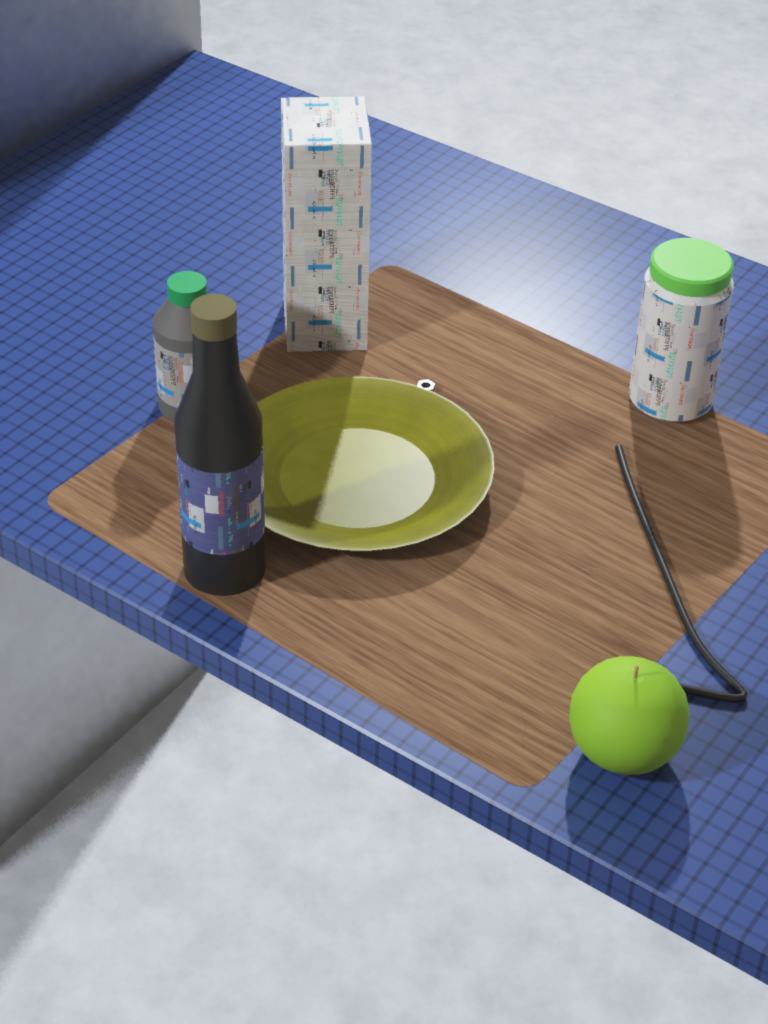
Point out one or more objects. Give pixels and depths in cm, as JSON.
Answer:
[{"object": "bottle", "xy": [220, 459], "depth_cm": 127.0}, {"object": "plate", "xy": [369, 463], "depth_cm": 146.4}]

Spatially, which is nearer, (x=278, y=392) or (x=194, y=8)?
(x=278, y=392)

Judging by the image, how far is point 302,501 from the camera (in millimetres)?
1428

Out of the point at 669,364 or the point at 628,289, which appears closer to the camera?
the point at 669,364

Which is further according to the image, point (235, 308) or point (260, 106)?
point (260, 106)

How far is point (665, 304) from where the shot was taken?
1.444 meters

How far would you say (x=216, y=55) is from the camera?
383.4 cm

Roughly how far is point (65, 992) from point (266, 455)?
940 millimetres

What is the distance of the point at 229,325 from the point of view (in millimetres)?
1221

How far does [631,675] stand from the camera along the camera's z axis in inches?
47.39

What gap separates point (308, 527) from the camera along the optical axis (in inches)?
54.95

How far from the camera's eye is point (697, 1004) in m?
2.148

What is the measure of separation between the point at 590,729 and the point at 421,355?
475mm

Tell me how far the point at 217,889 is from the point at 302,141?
1.098 m

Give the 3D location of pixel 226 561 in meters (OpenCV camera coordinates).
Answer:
(-0.111, 0.035, 1.332)

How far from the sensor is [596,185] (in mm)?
3488

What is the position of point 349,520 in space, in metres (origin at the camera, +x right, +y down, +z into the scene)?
(-0.026, 0.006, 1.412)

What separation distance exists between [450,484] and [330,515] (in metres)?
0.097
